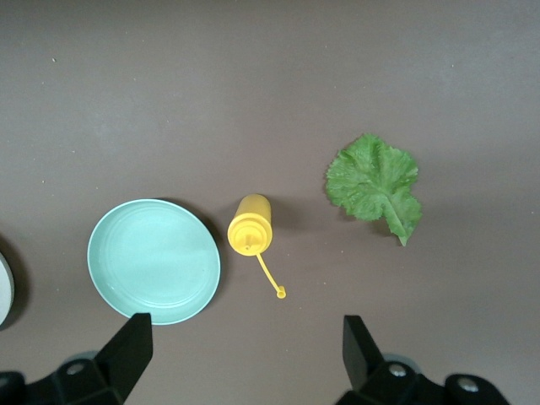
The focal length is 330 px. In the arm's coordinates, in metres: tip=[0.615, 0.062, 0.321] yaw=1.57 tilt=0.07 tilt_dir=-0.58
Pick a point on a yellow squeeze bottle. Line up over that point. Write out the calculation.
Yellow squeeze bottle: pixel (250, 228)
Going straight down, the gripper lands at: (267, 229)
Error right in the image: about -0.017 m
Error up in the image: about 0.005 m
Image right, in the arm's axes = (cos(yaw), sin(yaw)) = (cos(1.57), sin(1.57)) = (0.001, 1.000)
Image up, in the arm's axes = (-sin(yaw), cos(yaw)) = (-1.000, 0.001)
Move = error right * image right + error up * image up = -0.017 * (0.001, 1.000) + 0.005 * (-1.000, 0.001) = (-0.005, -0.017) m
New position = tip + move = (0.615, 0.062) + (-0.005, -0.017) = (0.610, 0.045) m
Distance to move = sqrt((-0.005)^2 + (-0.017)^2) = 0.018 m
Already lined up (within 0.02 m)? 0.018 < 0.02, so yes
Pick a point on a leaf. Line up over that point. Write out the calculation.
Leaf: pixel (372, 175)
Going straight down, the gripper lands at: (267, 229)
Error right in the image: about 0.143 m
Error up in the image: about 0.045 m
Image right, in the arm's axes = (cos(yaw), sin(yaw)) = (cos(1.57), sin(1.57)) = (0.001, 1.000)
Image up, in the arm's axes = (-sin(yaw), cos(yaw)) = (-1.000, 0.001)
Move = error right * image right + error up * image up = 0.143 * (0.001, 1.000) + 0.045 * (-1.000, 0.001) = (-0.045, 0.143) m
New position = tip + move = (0.615, 0.062) + (-0.045, 0.143) = (0.570, 0.205) m
Distance to move = sqrt((-0.045)^2 + 0.143^2) = 0.150 m
Already lined up (within 0.02 m)? 0.150 >= 0.02, so no
